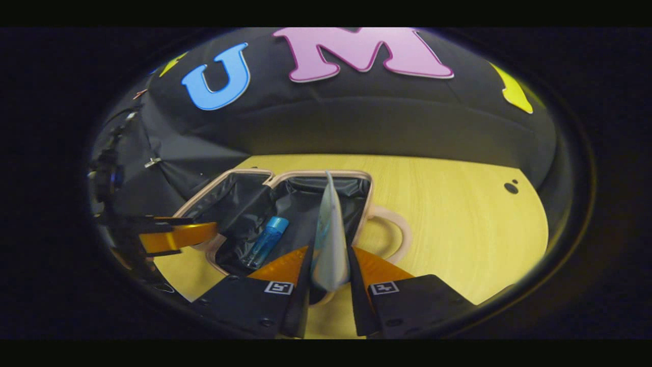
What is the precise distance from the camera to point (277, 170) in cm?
52.4

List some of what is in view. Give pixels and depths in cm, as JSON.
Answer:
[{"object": "looped pale handle", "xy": [395, 234], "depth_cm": 23.2}]

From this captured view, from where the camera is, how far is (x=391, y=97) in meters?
0.255

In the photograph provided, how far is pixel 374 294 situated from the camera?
59 mm

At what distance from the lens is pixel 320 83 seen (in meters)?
0.273

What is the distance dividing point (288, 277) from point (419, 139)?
17.26 inches

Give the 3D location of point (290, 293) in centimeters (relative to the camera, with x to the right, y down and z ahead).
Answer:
(-1.9, 5.7, 6.1)

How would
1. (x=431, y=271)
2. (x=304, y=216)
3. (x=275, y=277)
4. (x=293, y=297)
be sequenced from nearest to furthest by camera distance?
(x=293, y=297) < (x=275, y=277) < (x=431, y=271) < (x=304, y=216)

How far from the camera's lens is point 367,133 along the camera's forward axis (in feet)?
1.247

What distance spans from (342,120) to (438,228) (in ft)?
1.207

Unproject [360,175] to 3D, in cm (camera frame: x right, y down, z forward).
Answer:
(6.4, -4.2, 27.8)

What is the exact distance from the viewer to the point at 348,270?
100 millimetres

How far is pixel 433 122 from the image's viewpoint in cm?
26.2

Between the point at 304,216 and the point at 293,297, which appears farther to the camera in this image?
the point at 304,216

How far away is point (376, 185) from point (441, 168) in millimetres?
214

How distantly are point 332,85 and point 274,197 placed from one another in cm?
33.5

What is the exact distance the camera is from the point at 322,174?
0.313m

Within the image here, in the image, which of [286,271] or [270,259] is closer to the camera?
[286,271]
